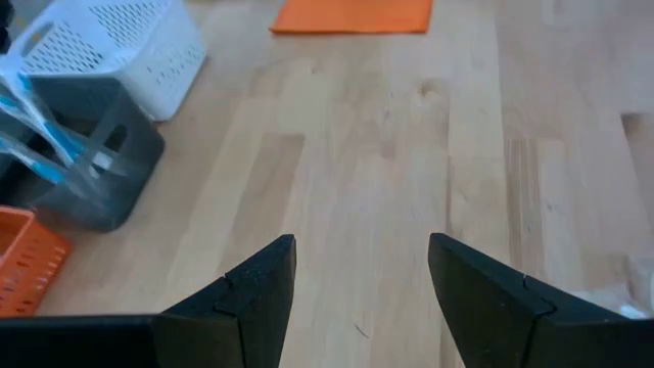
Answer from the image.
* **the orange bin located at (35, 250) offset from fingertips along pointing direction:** 158 millimeters
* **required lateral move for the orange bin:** Left
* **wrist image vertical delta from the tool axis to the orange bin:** Down by 98 millimeters
